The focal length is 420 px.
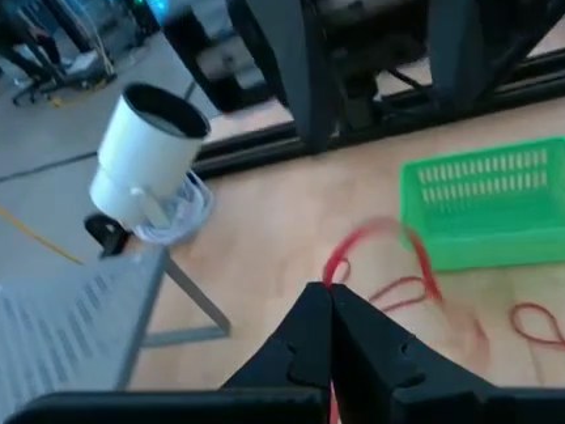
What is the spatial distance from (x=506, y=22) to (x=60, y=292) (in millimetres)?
376

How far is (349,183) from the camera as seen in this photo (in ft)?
1.737

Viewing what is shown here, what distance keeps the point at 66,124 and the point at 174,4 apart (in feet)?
13.228

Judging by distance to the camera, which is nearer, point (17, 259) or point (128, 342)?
point (128, 342)

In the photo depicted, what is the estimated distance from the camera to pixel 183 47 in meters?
0.187

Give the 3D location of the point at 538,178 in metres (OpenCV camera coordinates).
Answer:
(0.248, -0.032, 0.406)

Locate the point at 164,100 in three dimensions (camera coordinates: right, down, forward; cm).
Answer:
(-14.5, -13.7, 52.6)

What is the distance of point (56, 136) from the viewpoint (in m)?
3.616

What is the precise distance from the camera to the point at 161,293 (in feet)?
1.715

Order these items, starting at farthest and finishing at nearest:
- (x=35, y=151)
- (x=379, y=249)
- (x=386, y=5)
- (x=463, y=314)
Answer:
1. (x=35, y=151)
2. (x=379, y=249)
3. (x=463, y=314)
4. (x=386, y=5)

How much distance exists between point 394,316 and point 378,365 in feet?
1.113

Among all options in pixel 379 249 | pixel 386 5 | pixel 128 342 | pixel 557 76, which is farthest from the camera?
pixel 557 76

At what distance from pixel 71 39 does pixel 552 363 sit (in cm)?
502.5

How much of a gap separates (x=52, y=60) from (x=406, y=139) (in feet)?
14.952

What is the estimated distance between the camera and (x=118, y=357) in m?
0.289

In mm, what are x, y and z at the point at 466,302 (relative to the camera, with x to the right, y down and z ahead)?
(161, 80, 366)

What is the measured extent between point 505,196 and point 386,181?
0.440 feet

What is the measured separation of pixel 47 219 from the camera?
2.669 m

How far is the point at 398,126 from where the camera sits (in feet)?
1.812

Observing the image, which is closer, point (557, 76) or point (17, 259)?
point (557, 76)

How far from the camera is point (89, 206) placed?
101.55 inches

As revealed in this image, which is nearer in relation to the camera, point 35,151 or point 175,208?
point 175,208

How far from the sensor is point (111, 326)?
31.3cm
